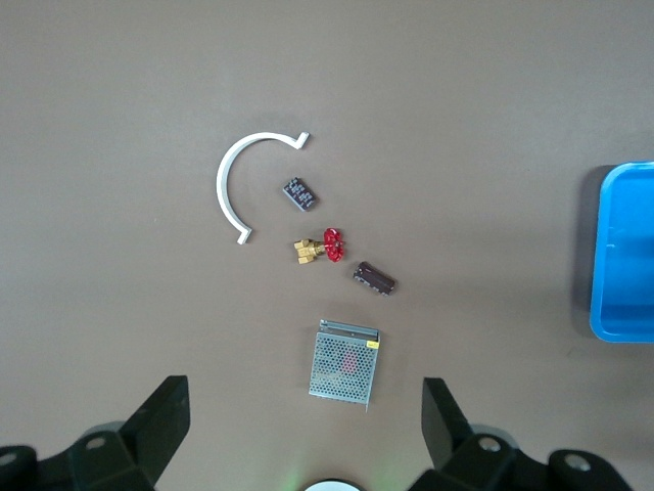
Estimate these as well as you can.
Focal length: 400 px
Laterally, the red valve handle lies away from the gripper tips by 1.6 cm right.
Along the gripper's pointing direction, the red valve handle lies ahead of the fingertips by 43.2 cm.
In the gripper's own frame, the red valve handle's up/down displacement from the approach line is 2.4 cm up.
